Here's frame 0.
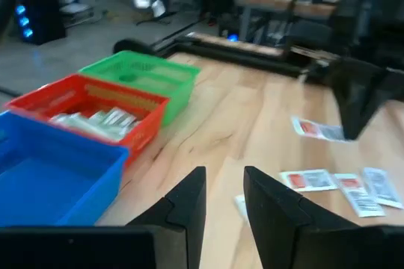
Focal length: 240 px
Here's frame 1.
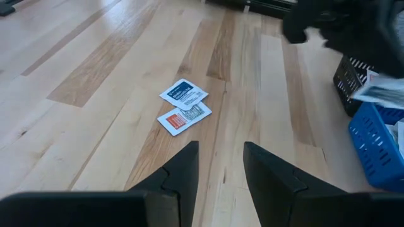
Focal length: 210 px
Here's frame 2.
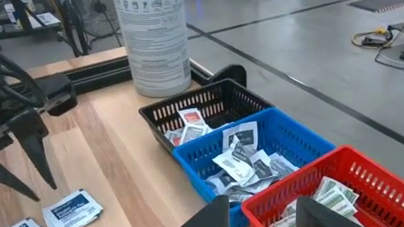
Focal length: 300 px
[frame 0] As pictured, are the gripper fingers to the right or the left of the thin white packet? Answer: left
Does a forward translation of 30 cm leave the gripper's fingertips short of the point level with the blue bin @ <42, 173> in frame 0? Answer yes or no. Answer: no
